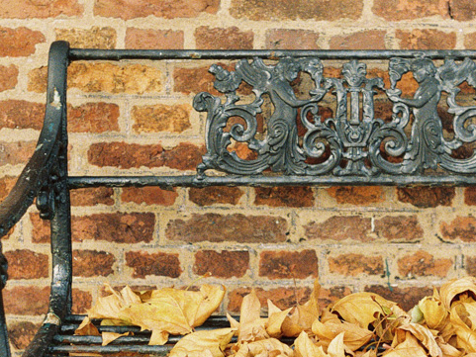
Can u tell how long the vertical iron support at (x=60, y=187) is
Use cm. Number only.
43.7
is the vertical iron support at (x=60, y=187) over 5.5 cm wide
Nope.
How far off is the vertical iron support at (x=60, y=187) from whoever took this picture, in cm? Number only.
149.3
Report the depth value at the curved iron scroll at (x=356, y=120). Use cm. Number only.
151.8
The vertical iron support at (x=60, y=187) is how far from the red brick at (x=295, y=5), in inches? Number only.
19.2
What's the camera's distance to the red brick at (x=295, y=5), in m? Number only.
1.592
